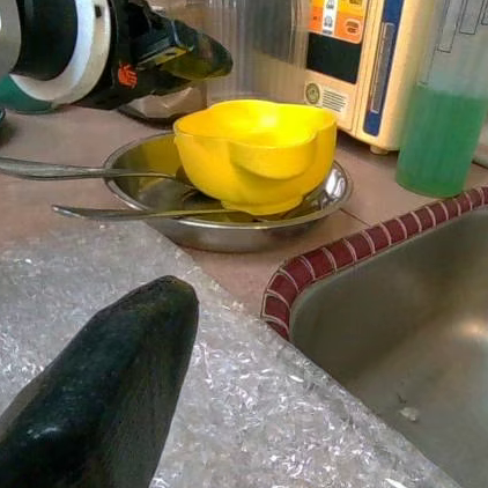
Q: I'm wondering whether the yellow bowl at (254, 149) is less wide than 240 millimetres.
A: yes
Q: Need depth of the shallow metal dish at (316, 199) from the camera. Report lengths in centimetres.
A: Estimated at 32.6 centimetres.
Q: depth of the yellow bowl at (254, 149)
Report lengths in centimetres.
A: The camera is 24.8 centimetres from the yellow bowl at (254, 149).
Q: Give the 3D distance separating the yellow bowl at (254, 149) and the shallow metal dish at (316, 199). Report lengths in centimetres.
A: I'd say 8.6 centimetres.
